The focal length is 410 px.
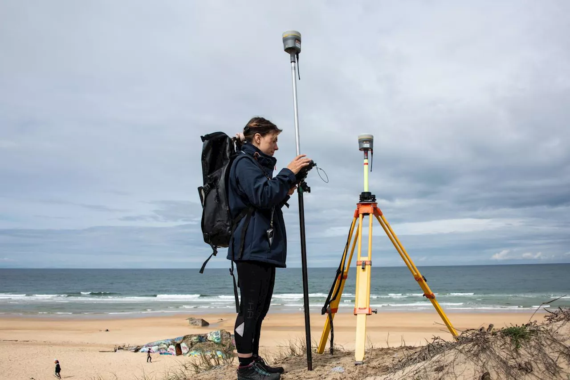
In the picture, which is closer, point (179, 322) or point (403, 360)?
point (403, 360)

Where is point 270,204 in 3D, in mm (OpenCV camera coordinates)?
(-84, 86, 2471)

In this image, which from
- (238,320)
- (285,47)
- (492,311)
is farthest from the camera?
(492,311)

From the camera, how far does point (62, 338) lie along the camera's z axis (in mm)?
13062

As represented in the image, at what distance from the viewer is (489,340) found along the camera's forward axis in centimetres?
234

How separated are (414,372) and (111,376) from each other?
6.90 m

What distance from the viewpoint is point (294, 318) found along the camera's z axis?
682 inches

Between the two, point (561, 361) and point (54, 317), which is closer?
point (561, 361)

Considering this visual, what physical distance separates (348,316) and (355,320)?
141 cm

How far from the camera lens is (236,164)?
2.61m

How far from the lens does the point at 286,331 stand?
45.4ft

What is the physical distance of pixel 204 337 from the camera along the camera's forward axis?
891cm

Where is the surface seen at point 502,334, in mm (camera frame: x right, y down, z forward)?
(1248, 832, 2363)

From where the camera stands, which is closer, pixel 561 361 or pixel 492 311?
pixel 561 361

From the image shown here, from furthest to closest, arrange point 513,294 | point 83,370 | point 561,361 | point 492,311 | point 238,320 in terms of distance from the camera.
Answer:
point 513,294
point 492,311
point 83,370
point 238,320
point 561,361

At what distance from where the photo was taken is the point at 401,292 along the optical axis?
102ft

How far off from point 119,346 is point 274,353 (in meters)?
7.63

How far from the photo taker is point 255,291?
8.29 ft

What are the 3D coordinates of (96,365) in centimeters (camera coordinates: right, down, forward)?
(-400, 374, 875)

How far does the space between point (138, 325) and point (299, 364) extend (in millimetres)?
14518

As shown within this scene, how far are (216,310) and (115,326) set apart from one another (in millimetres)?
6639

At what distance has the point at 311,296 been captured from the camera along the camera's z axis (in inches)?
1097

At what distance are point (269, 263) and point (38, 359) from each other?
943 centimetres
